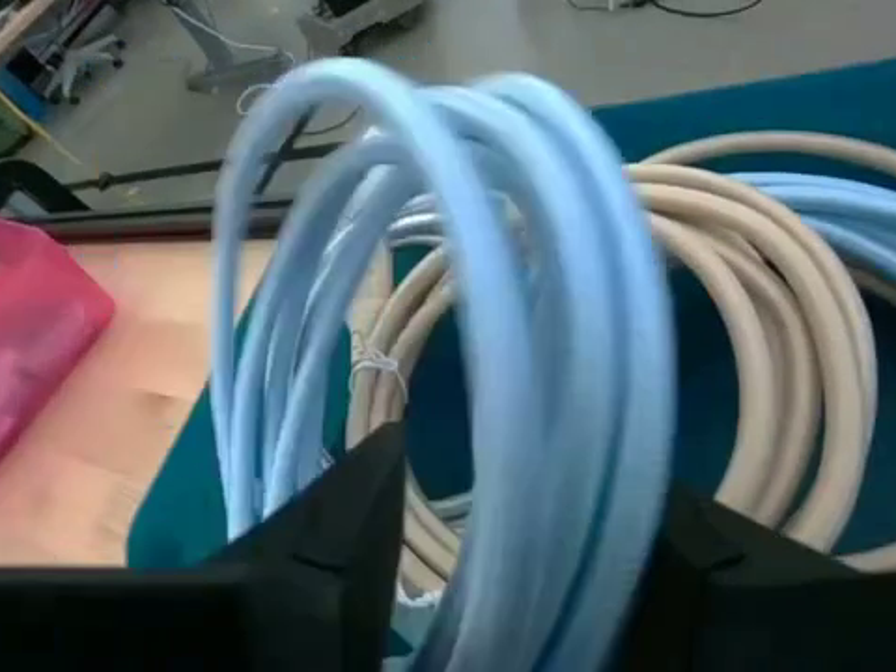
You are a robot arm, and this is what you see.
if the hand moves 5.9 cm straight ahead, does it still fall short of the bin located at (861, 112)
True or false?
true
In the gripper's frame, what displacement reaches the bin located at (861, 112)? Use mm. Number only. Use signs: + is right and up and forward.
115, 56, 87
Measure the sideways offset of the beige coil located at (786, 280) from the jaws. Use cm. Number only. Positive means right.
8.0
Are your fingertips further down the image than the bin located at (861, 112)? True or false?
true
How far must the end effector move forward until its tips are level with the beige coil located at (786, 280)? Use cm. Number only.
4.8
